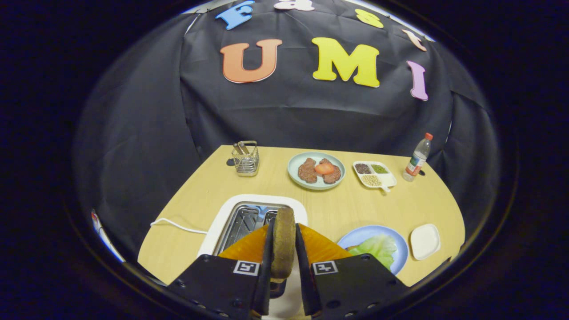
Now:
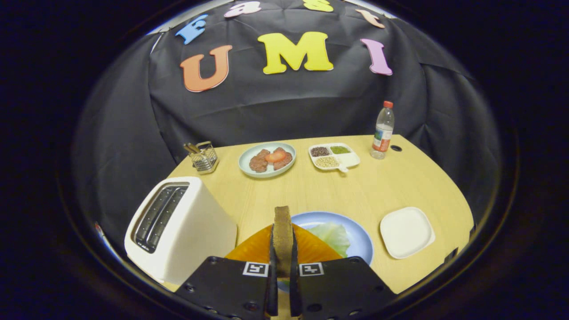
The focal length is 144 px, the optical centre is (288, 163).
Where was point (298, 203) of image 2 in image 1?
[351, 217]
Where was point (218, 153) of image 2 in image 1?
[258, 154]
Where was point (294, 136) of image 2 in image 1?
[332, 146]
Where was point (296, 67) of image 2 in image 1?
[345, 78]
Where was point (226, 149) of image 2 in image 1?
[263, 150]
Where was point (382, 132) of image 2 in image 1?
[418, 160]
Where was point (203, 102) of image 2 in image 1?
[241, 94]
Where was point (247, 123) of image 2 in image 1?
[287, 126]
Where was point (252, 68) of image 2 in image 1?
[301, 69]
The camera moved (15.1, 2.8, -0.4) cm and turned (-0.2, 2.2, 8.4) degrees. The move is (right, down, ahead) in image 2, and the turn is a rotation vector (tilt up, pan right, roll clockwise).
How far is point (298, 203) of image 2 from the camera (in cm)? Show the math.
In image 1: (351, 217)
Lens distortion: too large to triangulate
Estimated depth ≈ 32.9 cm
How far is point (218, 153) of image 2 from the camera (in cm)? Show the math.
In image 1: (258, 154)
Lens distortion: too large to triangulate
Estimated depth ≈ 60.4 cm
